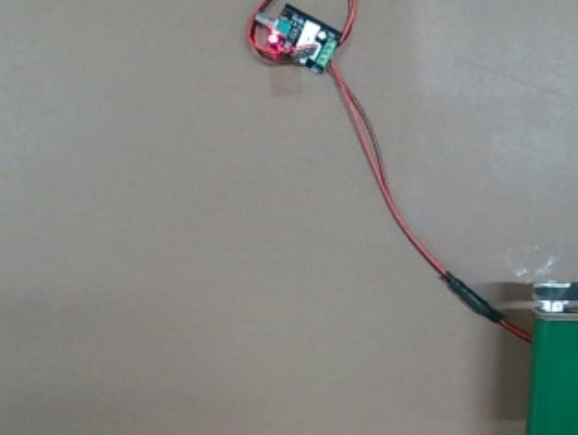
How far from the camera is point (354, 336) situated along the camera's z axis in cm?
58.4

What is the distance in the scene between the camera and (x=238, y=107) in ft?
1.894

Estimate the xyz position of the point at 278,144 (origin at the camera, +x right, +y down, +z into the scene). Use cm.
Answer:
(-0.8, -5.6, 57.8)

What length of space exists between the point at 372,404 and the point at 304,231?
156mm

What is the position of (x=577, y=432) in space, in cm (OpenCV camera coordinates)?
(21.7, 16.1, 51.5)

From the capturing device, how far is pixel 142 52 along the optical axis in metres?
0.576

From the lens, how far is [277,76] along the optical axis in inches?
22.66

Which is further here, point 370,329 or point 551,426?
point 370,329

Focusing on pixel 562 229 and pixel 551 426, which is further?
pixel 562 229

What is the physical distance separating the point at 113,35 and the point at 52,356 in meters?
0.262

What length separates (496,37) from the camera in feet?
1.875

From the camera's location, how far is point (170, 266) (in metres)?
0.584

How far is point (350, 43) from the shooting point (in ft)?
1.882

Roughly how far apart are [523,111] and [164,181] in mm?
290

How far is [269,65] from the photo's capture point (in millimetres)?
575

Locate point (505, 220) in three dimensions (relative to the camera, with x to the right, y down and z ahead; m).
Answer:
(0.175, 0.003, 0.578)

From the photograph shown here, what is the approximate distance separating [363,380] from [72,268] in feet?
0.842

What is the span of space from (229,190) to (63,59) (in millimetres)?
163

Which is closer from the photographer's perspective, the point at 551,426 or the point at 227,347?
the point at 551,426

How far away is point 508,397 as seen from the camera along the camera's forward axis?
0.584m

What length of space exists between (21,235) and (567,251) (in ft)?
1.460
